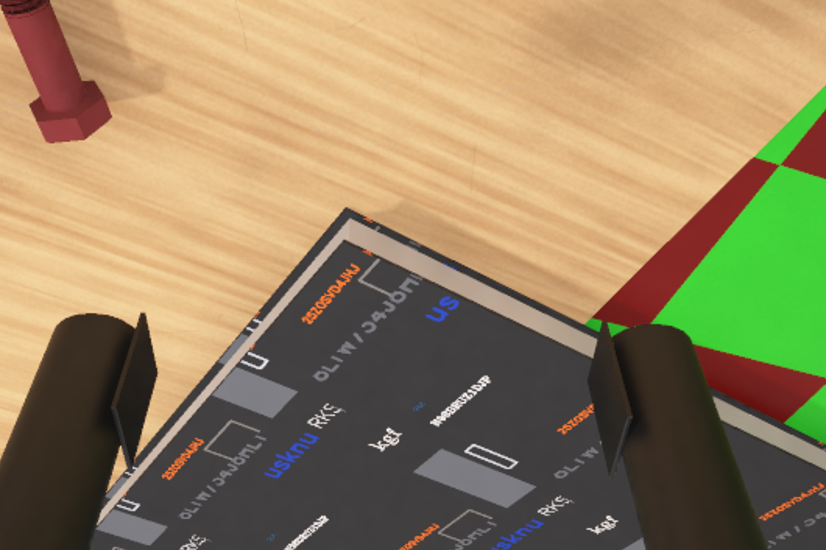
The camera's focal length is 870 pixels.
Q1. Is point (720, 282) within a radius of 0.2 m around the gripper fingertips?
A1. yes

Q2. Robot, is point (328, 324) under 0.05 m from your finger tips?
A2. no

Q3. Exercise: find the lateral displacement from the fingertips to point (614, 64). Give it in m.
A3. 0.044 m to the right

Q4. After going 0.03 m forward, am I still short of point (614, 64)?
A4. yes

